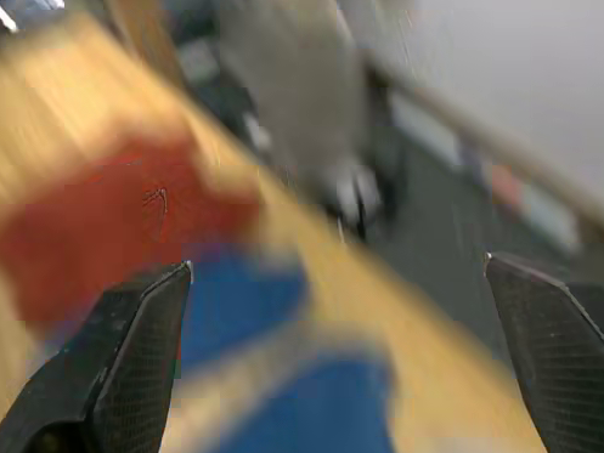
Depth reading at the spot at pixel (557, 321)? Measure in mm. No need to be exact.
approx. 78 millimeters
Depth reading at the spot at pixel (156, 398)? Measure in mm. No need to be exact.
approx. 80 millimeters
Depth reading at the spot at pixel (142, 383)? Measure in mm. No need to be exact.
approx. 73 millimeters
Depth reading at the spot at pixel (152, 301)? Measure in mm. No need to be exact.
approx. 78 millimeters
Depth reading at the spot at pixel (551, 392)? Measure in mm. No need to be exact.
approx. 79 millimeters
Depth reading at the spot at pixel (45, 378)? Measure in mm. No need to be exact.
approx. 63 millimeters
